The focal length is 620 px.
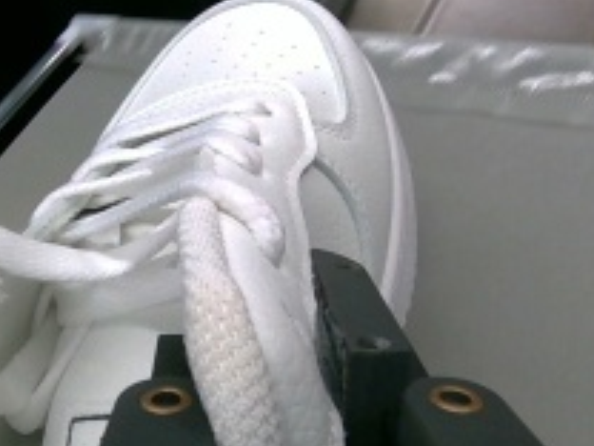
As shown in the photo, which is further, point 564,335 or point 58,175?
point 58,175

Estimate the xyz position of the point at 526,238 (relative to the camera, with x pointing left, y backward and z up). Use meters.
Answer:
(-0.079, -0.228, -0.006)

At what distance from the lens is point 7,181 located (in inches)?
12.49

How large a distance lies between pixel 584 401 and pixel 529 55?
15.1 centimetres

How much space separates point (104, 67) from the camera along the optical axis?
362 mm

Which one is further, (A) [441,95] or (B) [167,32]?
(B) [167,32]

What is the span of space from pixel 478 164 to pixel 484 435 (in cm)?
20.0

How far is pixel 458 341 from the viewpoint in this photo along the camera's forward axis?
0.204 m

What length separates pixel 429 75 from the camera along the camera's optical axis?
289mm

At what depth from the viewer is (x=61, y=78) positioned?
37.0 centimetres

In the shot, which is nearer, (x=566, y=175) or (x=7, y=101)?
(x=566, y=175)

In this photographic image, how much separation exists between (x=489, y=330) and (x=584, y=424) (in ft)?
0.124

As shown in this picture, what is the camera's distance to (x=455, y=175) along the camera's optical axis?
0.254m

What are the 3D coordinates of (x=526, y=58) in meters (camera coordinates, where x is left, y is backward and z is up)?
(-0.094, -0.276, 0.068)

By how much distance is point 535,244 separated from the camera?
0.226 metres

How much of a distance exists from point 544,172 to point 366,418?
191 millimetres

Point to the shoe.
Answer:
(249, 170)

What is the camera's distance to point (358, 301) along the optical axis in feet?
0.302
